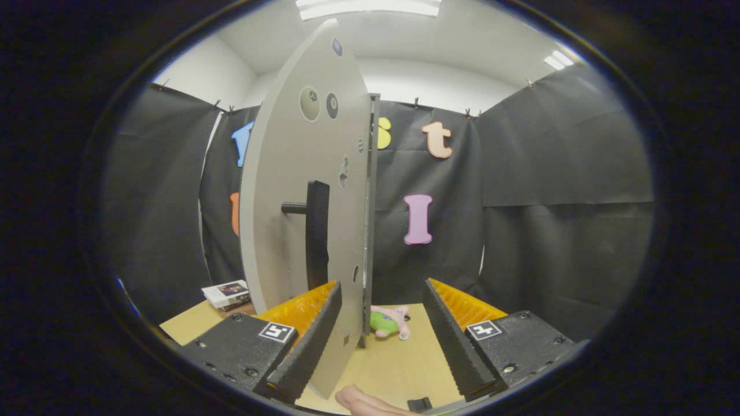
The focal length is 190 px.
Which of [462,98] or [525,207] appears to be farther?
[462,98]

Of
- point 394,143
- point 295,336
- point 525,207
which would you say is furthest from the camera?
point 394,143

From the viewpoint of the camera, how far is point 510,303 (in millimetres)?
713

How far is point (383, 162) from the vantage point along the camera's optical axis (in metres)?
0.925

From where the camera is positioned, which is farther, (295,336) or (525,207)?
(525,207)

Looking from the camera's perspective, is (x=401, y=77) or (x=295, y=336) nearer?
(x=295, y=336)

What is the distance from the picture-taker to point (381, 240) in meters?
0.931

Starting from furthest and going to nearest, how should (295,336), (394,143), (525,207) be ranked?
1. (394,143)
2. (525,207)
3. (295,336)

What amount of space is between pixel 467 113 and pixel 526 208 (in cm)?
78.8

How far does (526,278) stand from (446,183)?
71.7cm

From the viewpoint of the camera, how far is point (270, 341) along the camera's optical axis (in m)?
0.058

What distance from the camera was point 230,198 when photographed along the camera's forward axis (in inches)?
34.17

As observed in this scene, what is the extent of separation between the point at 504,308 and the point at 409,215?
0.818 m

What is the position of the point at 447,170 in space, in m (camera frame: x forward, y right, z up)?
(0.946, 0.388, 0.281)

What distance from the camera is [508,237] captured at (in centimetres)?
80.7

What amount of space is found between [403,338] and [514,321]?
25.34 inches

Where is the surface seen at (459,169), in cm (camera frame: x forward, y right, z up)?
(95.7, 46.5, 29.8)

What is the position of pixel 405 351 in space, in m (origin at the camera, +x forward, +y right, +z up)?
(0.479, 0.101, -0.530)

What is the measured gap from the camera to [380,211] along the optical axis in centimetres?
93.0

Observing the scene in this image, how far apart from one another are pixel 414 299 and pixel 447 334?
3.286ft

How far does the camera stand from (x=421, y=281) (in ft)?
3.134

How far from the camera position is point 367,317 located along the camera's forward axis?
0.440 m

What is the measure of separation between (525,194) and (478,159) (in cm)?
39.5
